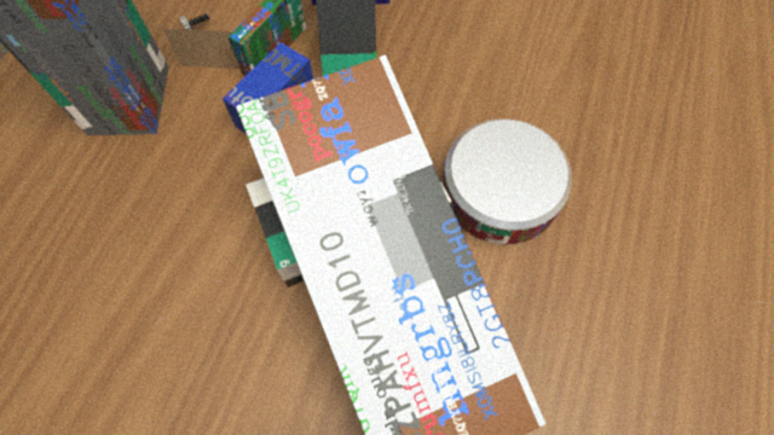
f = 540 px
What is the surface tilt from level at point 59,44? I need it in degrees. 90
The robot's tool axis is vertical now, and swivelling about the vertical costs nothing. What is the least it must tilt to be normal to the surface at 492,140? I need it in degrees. 0
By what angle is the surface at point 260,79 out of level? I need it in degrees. 0
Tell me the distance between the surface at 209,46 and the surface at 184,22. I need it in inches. 1.9
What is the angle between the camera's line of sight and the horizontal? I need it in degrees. 66
